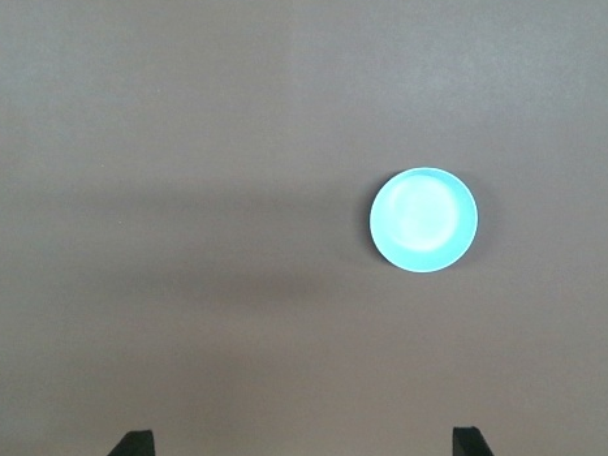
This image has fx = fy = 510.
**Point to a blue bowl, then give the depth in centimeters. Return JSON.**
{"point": [422, 219], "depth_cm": 60}

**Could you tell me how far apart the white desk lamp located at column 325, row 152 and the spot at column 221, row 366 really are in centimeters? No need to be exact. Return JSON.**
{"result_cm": null}

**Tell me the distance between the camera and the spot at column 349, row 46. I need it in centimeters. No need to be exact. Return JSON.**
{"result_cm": 58}

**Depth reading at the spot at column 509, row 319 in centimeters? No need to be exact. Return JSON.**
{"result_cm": 62}

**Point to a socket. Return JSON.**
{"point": null}

